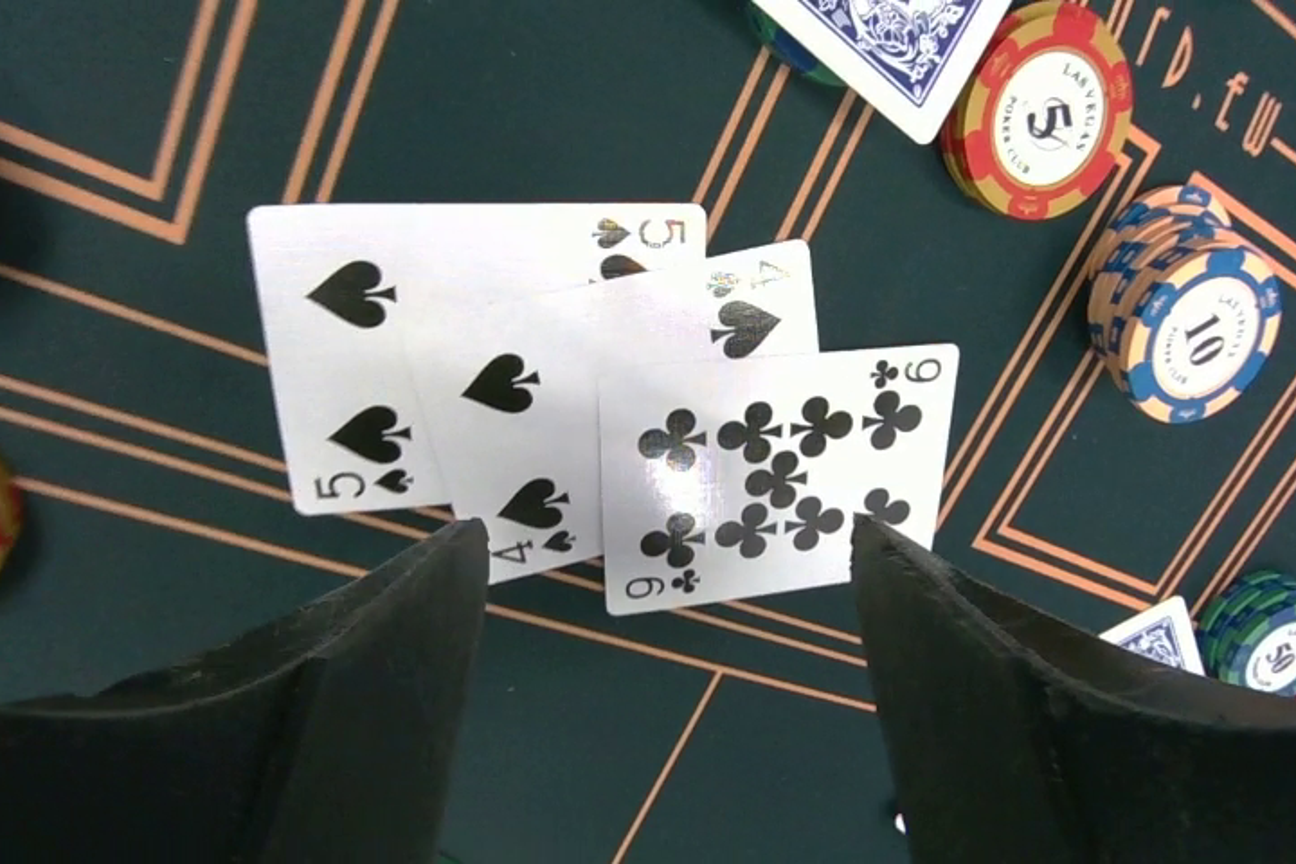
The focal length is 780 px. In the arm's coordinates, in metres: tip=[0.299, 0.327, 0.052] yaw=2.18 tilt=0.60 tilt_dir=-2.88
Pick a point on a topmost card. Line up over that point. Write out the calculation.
Topmost card: pixel (900, 45)
Spot straight below the gripper: (629, 516)
Offset right in the picture ≈ 0.048 m
Offset up in the picture ≈ 0.098 m
Picture right, in the arm's axes = (cos(yaw), sin(yaw)) = (cos(2.18), sin(2.18)) = (-0.572, 0.820)
Picture up, in the arm's axes = (-sin(yaw), cos(yaw)) = (-0.820, -0.572)
Move = offset right * picture right + offset up * picture up = 0.048 * (-0.572, 0.820) + 0.098 * (-0.820, -0.572) = (-0.108, -0.017) m
Goal = tip + move = (0.299, 0.327) + (-0.108, -0.017) = (0.191, 0.310) m
Distance to move = sqrt((-0.108)^2 + (-0.017)^2) = 0.109 m
Lined up to begin with (within 0.02 m)? 0.109 >= 0.02, so no
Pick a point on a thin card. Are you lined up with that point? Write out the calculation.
Thin card: pixel (510, 359)
Spot straight below the gripper: (629, 516)
Offset right in the picture ≈ -0.026 m
Offset up in the picture ≈ 0.039 m
Picture right, in the arm's axes = (cos(yaw), sin(yaw)) = (cos(2.18), sin(2.18)) = (-0.572, 0.820)
Picture up, in the arm's axes = (-sin(yaw), cos(yaw)) = (-0.820, -0.572)
Move = offset right * picture right + offset up * picture up = -0.026 * (-0.572, 0.820) + 0.039 * (-0.820, -0.572) = (-0.017, -0.044) m
Goal = tip + move = (0.299, 0.327) + (-0.017, -0.044) = (0.282, 0.283) m
Distance to move = sqrt((-0.017)^2 + (-0.044)^2) = 0.047 m
Lined up (within 0.02 m)? 0.047 >= 0.02, so no
